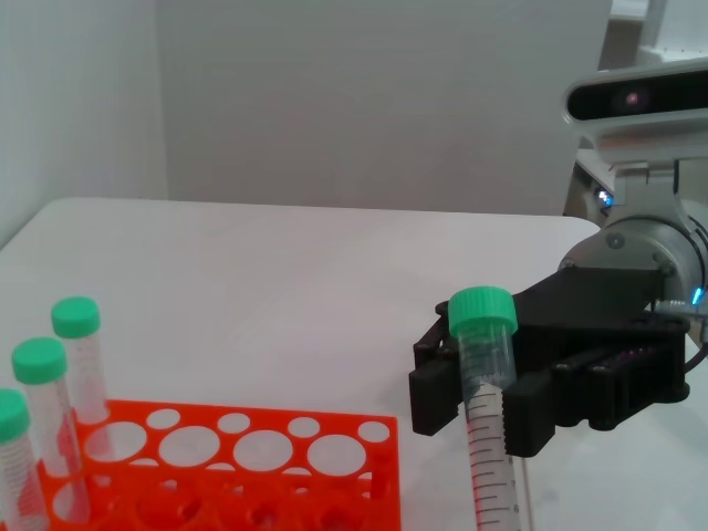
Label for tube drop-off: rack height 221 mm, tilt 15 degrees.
Farther one, pixel (313, 160) or pixel (118, 262)? Format: JSON
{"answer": "pixel (313, 160)"}
In this picture, how far from the camera is the pale wall at pixel (375, 101) (mm)? Format: JSON
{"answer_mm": 1110}
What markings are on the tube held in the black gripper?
It has a column of short graduation lines running down its side.
Pixel (305, 397) closer than 1000 millimetres to the lens? Format: JSON
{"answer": true}
Nearer to camera: pixel (41, 371), or pixel (19, 276)? Format: JSON
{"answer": "pixel (41, 371)"}
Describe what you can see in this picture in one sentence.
A robot arm with a black gripper holds a green-capped clear tube over a white table, with a red rack and three more green-capped tubes to the left.
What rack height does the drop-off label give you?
221 mm
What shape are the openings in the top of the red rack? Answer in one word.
Round
